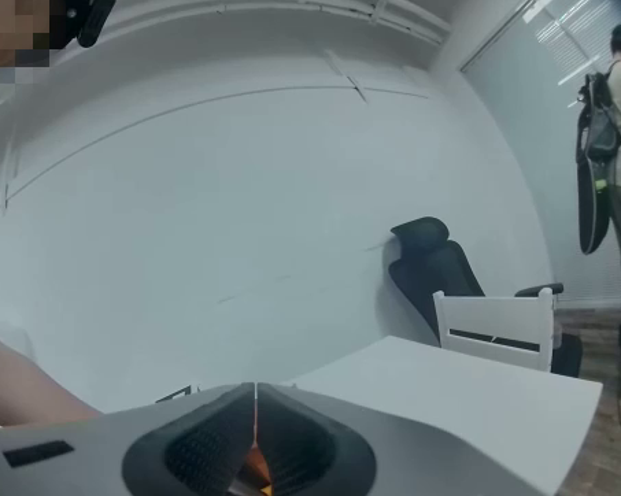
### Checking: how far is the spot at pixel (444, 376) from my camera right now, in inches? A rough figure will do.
14

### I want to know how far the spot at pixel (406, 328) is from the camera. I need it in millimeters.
1011

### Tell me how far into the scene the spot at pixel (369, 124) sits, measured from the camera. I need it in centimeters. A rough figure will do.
129

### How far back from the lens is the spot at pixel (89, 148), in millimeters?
714

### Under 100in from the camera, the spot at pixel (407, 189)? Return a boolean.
True

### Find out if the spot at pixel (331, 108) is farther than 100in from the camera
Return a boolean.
False

